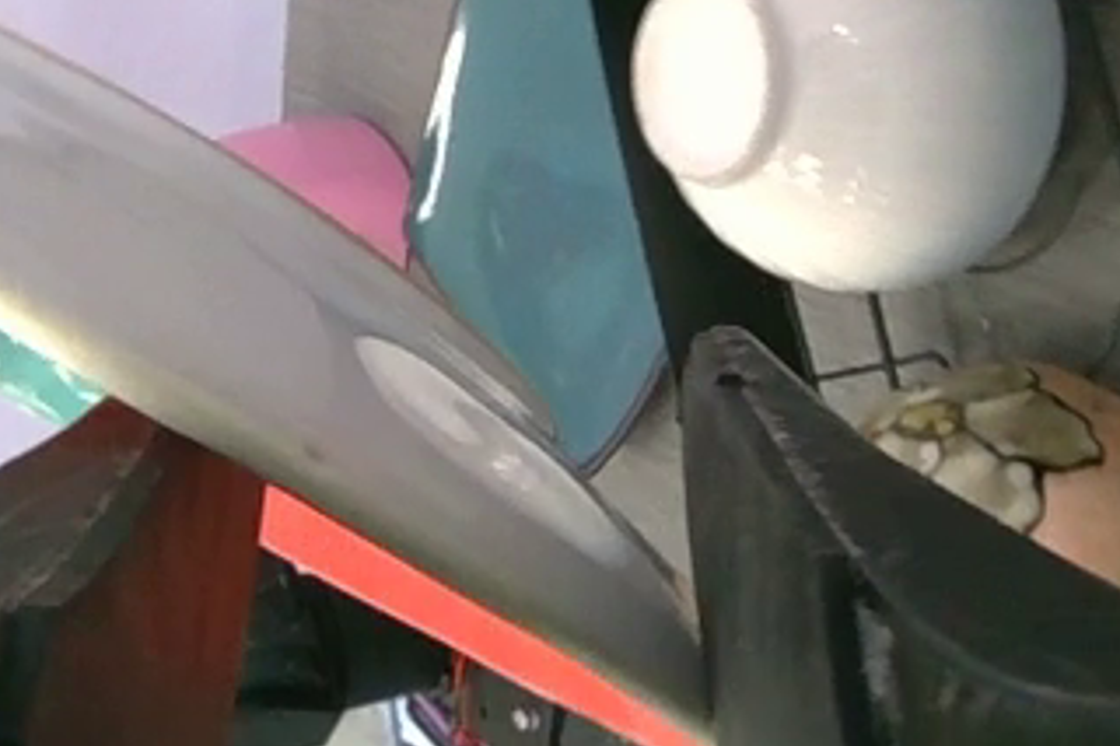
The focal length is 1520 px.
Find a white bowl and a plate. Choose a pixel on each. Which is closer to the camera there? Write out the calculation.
White bowl: at (848, 64), depth ≈ 35.0 cm
Plate: at (5, 176), depth ≈ 12.6 cm
Depths: 12.6 < 35.0
Closer to the camera: plate
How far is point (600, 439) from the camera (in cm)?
55.1
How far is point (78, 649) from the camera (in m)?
0.081
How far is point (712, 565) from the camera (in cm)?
12.1
